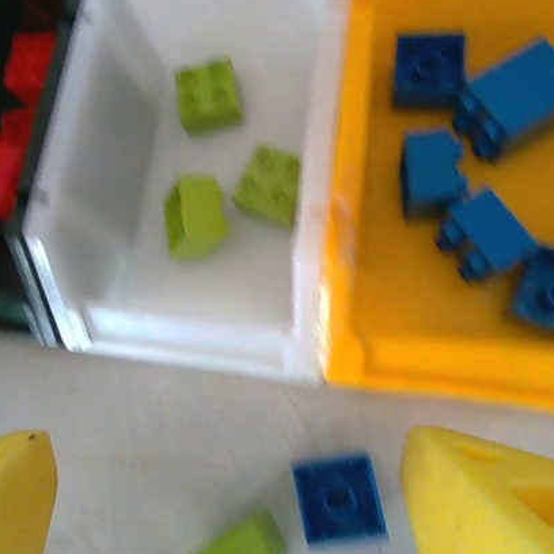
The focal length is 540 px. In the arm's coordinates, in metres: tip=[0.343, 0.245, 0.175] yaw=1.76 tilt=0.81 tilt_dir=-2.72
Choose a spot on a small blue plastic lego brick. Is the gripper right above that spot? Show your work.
Small blue plastic lego brick: pixel (337, 492)
Spot straight below the gripper: (312, 443)
Offset right in the picture: about 0.011 m
Offset up in the picture: about -0.018 m
Picture right, in the arm's axes = (cos(yaw), sin(yaw)) = (cos(1.76), sin(1.76)) = (-0.188, 0.982)
Picture up, in the arm's axes = (-sin(yaw), cos(yaw)) = (-0.982, -0.188)
Move = offset right * picture right + offset up * picture up = 0.011 * (-0.188, 0.982) + (-0.018) * (-0.982, -0.188) = (0.016, 0.014) m
Goal = tip + move = (0.343, 0.245) + (0.016, 0.014) = (0.359, 0.259) m
Length of the move = sqrt(0.016^2 + 0.014^2) = 0.021 m
Lined up (within 0.02 m)? 0.021 >= 0.02, so no
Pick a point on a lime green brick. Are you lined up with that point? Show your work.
Lime green brick: pixel (249, 551)
Spot straight below the gripper: (312, 443)
Offset right in the picture: about -0.025 m
Offset up in the picture: about -0.039 m
Picture right, in the arm's axes = (cos(yaw), sin(yaw)) = (cos(1.76), sin(1.76)) = (-0.188, 0.982)
Picture up, in the arm's axes = (-sin(yaw), cos(yaw)) = (-0.982, -0.188)
Move = offset right * picture right + offset up * picture up = -0.025 * (-0.188, 0.982) + (-0.039) * (-0.982, -0.188) = (0.043, -0.017) m
Goal = tip + move = (0.343, 0.245) + (0.043, -0.017) = (0.386, 0.228) m
Length of the move = sqrt(0.043^2 + (-0.017)^2) = 0.046 m
Lined up (within 0.02 m)? 0.046 >= 0.02, so no
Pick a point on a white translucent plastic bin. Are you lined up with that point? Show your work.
White translucent plastic bin: pixel (265, 3)
Spot straight below the gripper: (312, 443)
Offset right in the picture: about -0.004 m
Offset up in the picture: about 0.196 m
Picture right, in the arm's axes = (cos(yaw), sin(yaw)) = (cos(1.76), sin(1.76)) = (-0.188, 0.982)
Picture up, in the arm's axes = (-sin(yaw), cos(yaw)) = (-0.982, -0.188)
Move = offset right * picture right + offset up * picture up = -0.004 * (-0.188, 0.982) + 0.196 * (-0.982, -0.188) = (-0.192, -0.041) m
Goal = tip + move = (0.343, 0.245) + (-0.192, -0.041) = (0.151, 0.204) m
Length of the move = sqrt((-0.192)^2 + (-0.041)^2) = 0.196 m
Lined up (within 0.02 m)? 0.196 >= 0.02, so no
